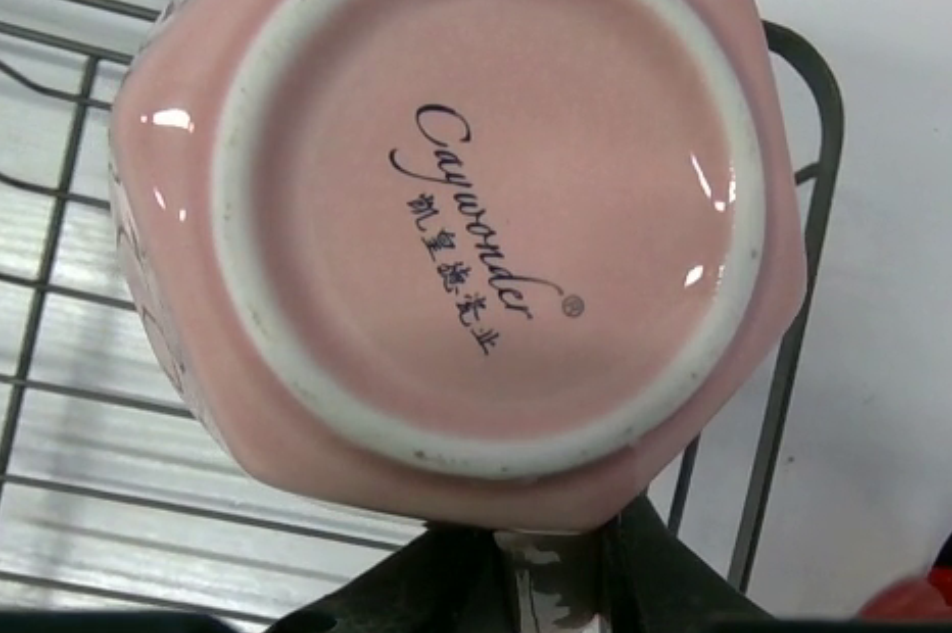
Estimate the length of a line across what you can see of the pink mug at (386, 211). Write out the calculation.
Physical span ~ 7.9 cm
Edges: (115, 211), (797, 211)
Span in the image = 797 - 115 = 682 px
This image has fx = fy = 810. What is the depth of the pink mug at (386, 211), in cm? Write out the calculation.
Distance = focal length * physical span / span in the image = 810 * 7.9 / 682 = 9.4 cm
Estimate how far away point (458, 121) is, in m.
0.090
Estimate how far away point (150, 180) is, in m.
0.085
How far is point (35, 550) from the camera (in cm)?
26.9
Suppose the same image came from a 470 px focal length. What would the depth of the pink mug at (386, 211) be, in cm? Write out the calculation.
Distance = focal length * physical span / span in the image = 470 * 7.9 / 682 = 5.4 cm
